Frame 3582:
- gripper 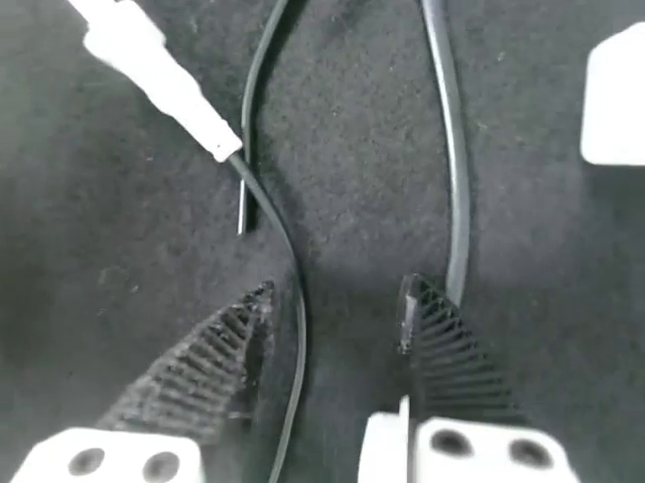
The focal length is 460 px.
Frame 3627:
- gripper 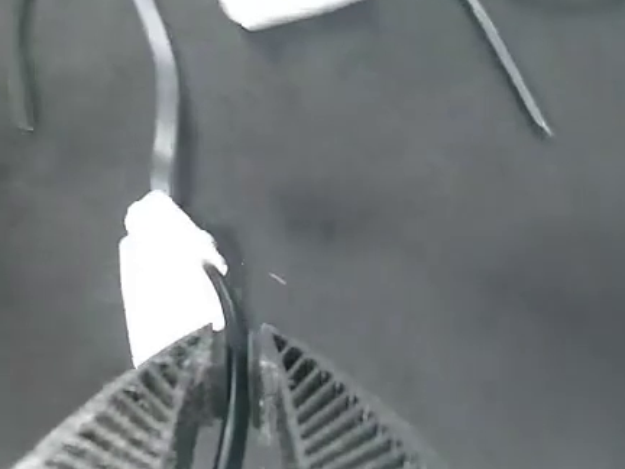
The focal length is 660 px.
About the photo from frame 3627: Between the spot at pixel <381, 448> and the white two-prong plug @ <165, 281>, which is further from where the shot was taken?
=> The white two-prong plug @ <165, 281>
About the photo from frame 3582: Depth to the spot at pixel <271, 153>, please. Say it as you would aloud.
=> Thirteen centimetres
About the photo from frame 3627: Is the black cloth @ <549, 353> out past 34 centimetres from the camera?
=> No
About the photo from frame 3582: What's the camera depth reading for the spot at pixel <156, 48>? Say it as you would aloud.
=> Twelve centimetres
